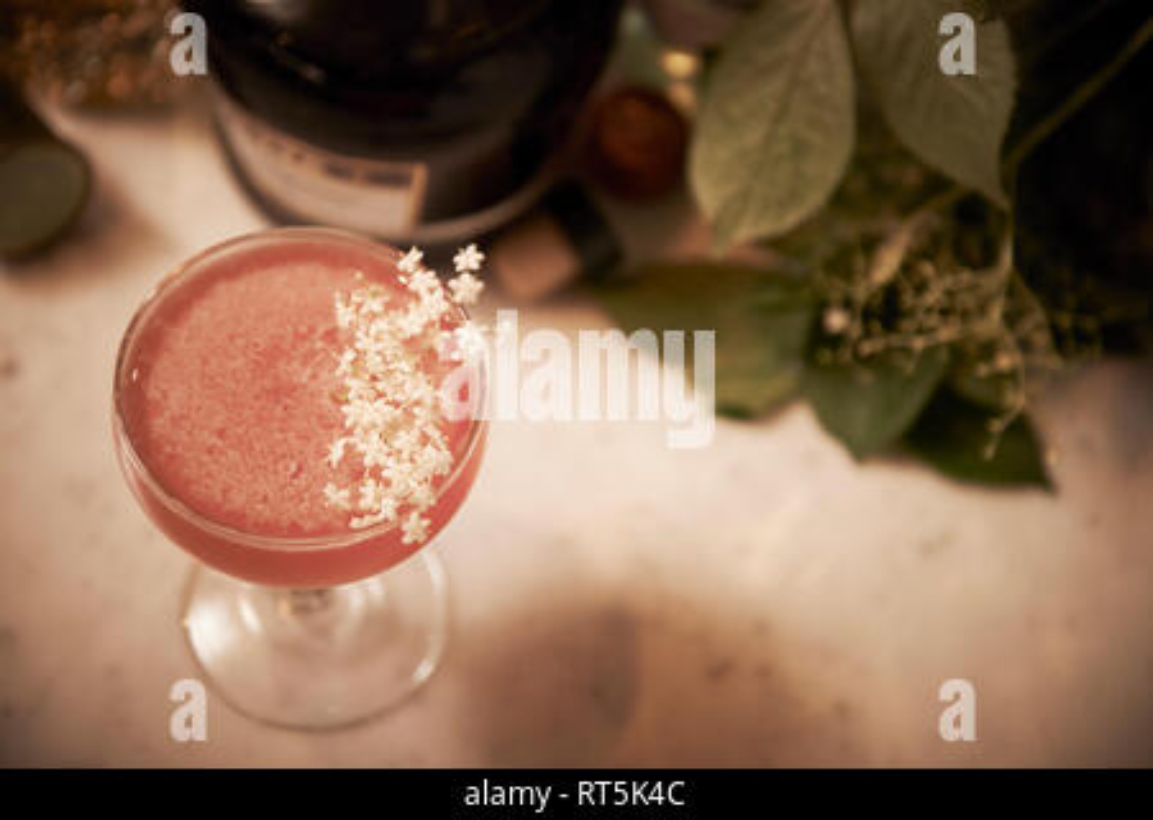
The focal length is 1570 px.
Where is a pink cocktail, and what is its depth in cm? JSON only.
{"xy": [303, 465], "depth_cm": 38.6}
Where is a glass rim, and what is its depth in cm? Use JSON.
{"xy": [221, 526], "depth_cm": 37.5}
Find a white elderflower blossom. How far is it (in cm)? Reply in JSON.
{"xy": [398, 393], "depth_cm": 37.3}
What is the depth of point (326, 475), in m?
0.385
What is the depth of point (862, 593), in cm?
53.0
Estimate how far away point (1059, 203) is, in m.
0.530
